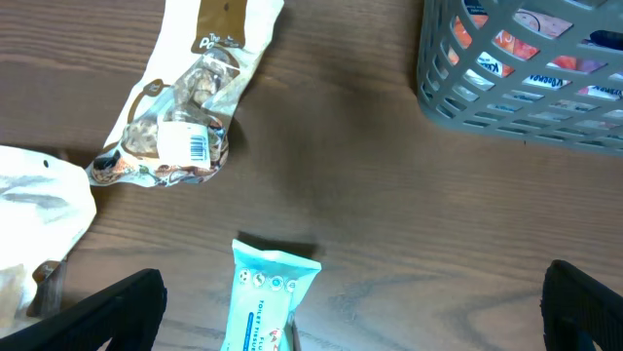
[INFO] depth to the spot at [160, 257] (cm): 30.7
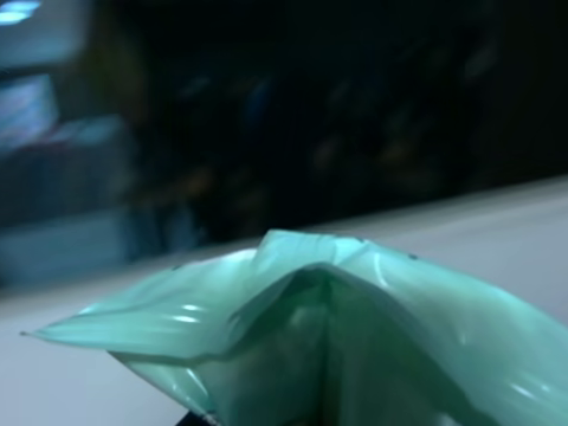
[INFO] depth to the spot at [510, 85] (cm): 53.1
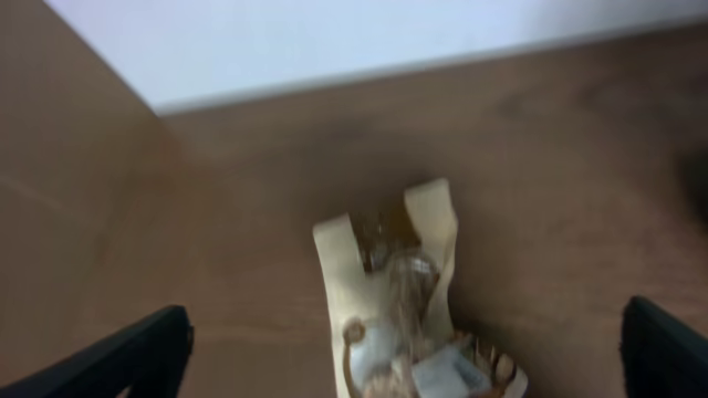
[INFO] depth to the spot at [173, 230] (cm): 44.3
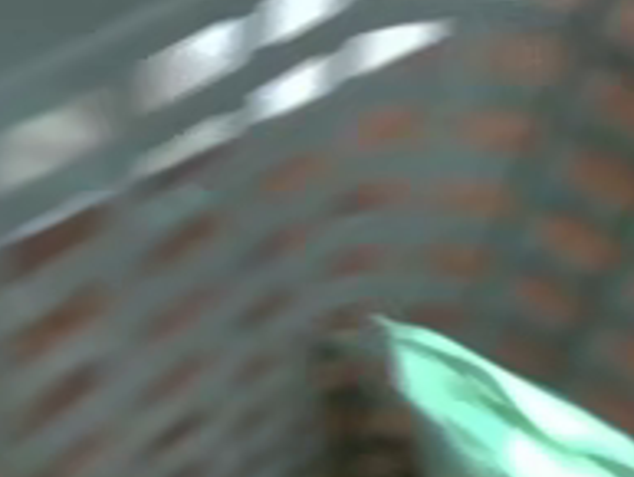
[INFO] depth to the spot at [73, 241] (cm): 21.3
